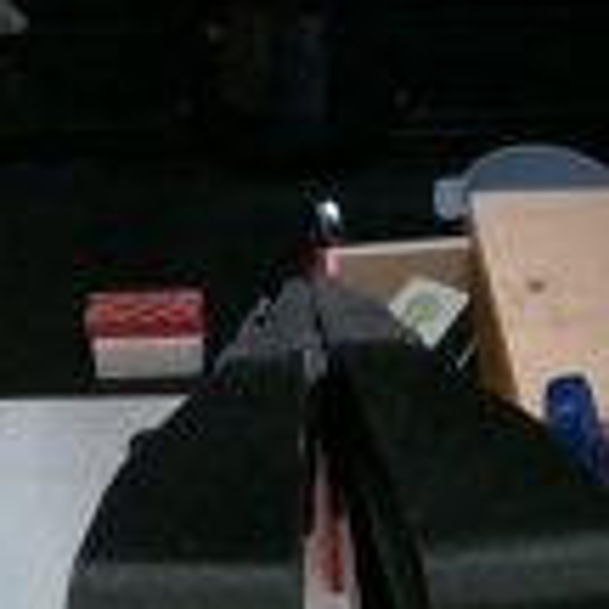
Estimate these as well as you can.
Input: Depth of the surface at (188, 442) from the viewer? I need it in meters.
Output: 0.093 meters
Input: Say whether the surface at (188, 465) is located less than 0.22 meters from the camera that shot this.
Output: yes
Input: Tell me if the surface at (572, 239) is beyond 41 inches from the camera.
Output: no
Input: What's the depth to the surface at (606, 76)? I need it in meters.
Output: 0.863 meters
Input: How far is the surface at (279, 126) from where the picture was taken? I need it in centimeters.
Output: 74.4 centimeters
